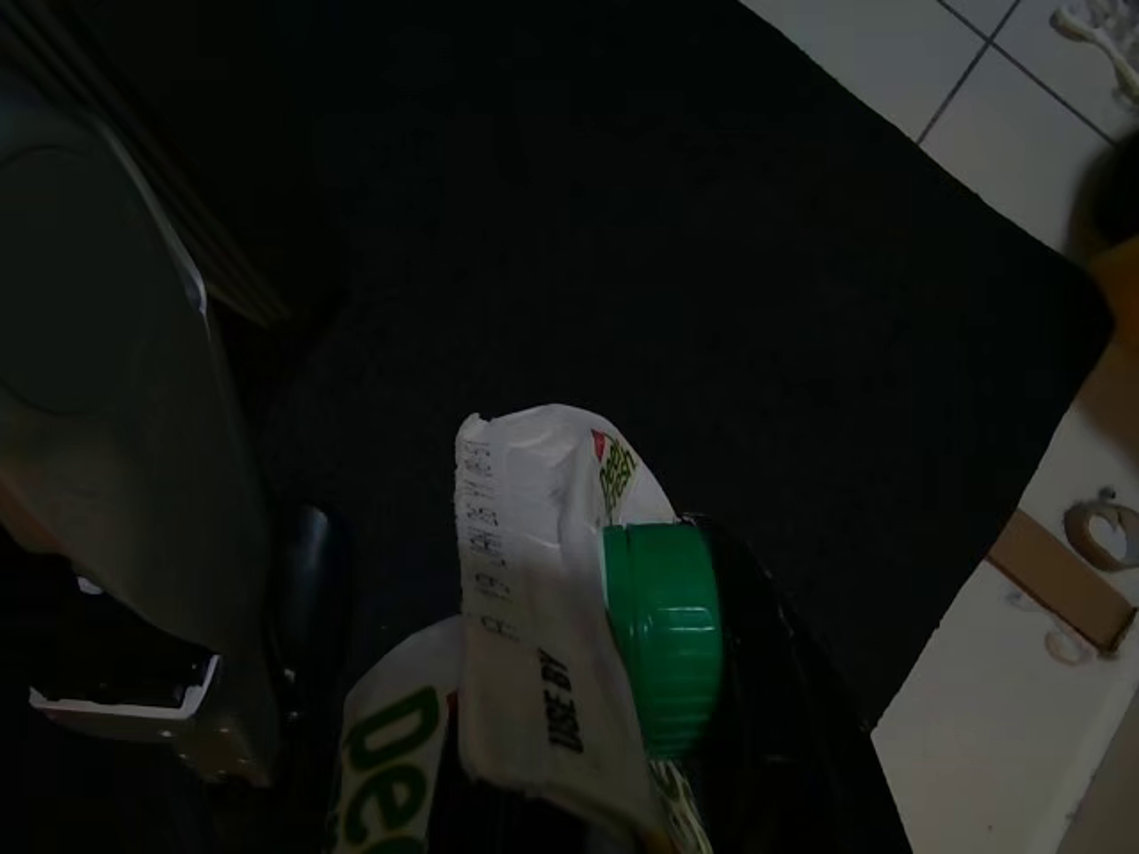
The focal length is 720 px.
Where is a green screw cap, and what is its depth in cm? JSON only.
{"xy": [659, 632], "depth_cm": 6.8}
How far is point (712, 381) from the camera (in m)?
0.565
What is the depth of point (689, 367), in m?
0.565
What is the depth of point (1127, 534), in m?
0.586
